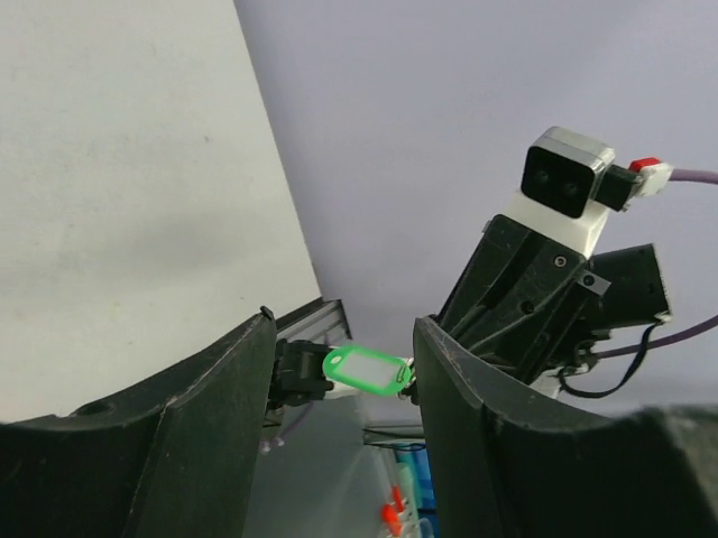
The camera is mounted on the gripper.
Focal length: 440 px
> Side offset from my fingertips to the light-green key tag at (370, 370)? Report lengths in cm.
The arm's lateral step to align the jaws with the light-green key tag at (370, 370) is 1.1 centimetres to the right.
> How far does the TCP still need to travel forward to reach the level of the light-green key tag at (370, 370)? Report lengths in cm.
Along where the gripper points, the separation between its tips and the light-green key tag at (370, 370) is 1.4 centimetres.
